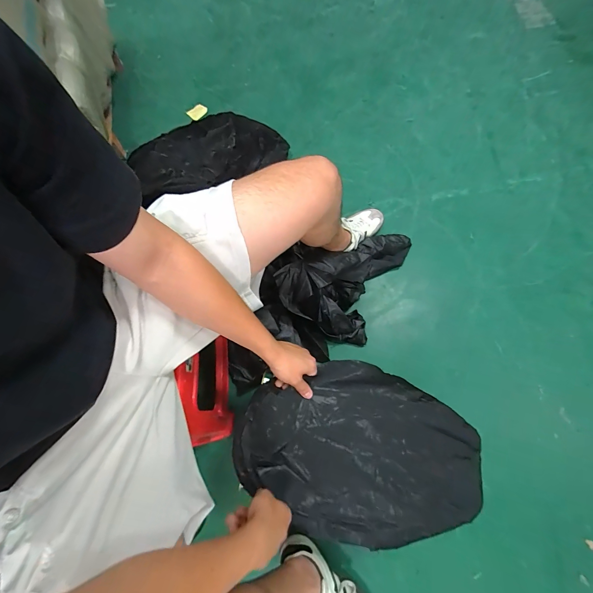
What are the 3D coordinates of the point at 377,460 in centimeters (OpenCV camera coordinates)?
(15.1, 30.5, 55.1)

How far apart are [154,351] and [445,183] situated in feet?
3.431

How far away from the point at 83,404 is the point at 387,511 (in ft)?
1.669

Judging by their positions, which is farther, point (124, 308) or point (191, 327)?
point (191, 327)

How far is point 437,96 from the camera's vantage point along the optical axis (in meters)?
1.120

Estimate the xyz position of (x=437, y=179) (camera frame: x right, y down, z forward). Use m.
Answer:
(0.493, -0.410, 1.034)

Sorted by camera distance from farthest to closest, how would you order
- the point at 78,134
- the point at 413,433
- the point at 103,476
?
1. the point at 413,433
2. the point at 103,476
3. the point at 78,134

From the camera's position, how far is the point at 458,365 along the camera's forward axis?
0.839m

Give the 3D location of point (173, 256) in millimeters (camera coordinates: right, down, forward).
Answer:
(-157, -52, 379)

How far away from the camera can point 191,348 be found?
1.628 feet

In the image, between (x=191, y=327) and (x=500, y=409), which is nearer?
(x=191, y=327)

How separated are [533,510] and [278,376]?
741mm

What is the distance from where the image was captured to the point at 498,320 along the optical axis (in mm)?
889

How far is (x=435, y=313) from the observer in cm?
89.2

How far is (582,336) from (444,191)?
0.599m

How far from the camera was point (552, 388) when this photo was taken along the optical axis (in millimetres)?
822

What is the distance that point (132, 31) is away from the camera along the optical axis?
4.409 feet

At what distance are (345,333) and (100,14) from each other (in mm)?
1380

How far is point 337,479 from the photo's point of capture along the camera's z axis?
0.544 metres

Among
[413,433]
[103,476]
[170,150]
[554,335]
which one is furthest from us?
[170,150]

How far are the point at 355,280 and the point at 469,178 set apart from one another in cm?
59.1

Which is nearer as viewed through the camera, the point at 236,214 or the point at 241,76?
the point at 236,214

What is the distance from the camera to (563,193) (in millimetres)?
1007
